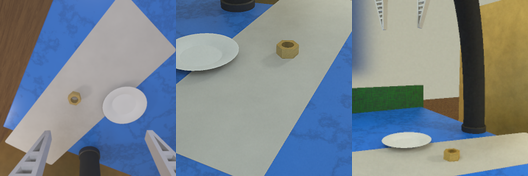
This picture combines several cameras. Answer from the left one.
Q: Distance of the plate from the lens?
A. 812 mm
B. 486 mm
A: B.
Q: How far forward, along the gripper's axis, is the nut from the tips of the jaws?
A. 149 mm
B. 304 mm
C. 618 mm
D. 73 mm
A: B.
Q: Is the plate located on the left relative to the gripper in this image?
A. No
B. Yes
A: A.
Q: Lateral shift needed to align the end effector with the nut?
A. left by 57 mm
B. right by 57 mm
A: A.
